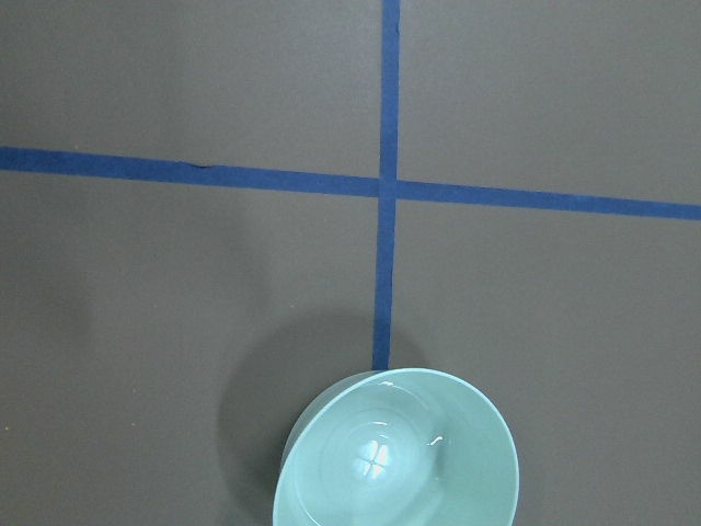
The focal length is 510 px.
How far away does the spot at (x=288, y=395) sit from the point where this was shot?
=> 10.1 inches
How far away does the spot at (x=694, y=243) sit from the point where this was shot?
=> 13.1 inches
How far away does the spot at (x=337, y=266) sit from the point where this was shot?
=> 10.3 inches
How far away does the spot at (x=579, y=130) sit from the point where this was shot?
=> 11.9 inches
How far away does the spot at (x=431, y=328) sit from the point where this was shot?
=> 11.0 inches
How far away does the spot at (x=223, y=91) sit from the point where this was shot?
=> 9.5 inches
